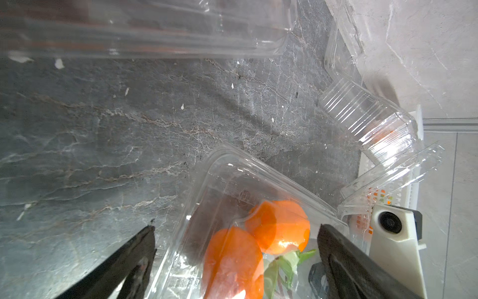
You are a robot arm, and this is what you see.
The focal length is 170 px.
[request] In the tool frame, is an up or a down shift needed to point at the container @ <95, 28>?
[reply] up
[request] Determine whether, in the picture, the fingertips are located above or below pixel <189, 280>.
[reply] above
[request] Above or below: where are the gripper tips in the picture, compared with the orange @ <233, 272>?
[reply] above
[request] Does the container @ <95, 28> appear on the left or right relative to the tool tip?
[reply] left
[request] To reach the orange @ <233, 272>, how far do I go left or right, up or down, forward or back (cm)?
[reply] 0.4 to the left, 4.2 down and 0.5 forward
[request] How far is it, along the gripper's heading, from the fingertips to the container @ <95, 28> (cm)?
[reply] 5.9
